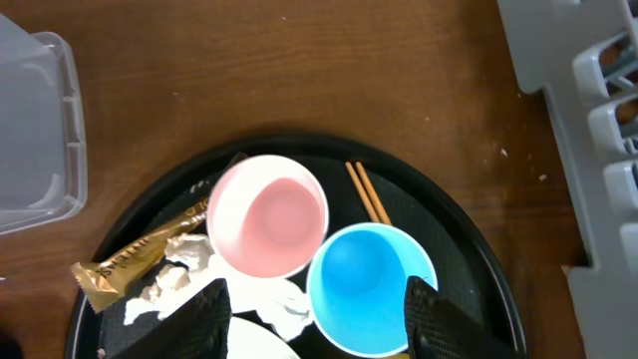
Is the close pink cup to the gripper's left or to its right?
Left

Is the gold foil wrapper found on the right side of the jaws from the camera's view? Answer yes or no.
No

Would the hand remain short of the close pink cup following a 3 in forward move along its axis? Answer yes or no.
Yes

